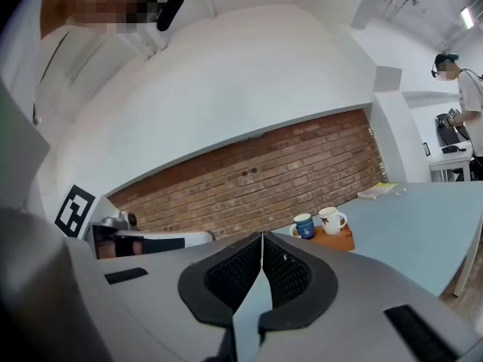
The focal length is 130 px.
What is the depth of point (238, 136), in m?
0.79
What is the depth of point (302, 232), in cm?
47.2
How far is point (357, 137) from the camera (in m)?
0.90
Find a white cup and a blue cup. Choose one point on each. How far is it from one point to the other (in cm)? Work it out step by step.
White cup: at (329, 216), depth: about 43.5 cm
Blue cup: at (302, 225), depth: about 47.2 cm
Gap across the image: about 10.1 cm
Depth gap = 47.2 - 43.5 = 3.7 cm
Distance = sqrt(gap across the image^2 + depth gap^2) = sqrt(10.1^2 + 3.7^2) = 10.8 cm
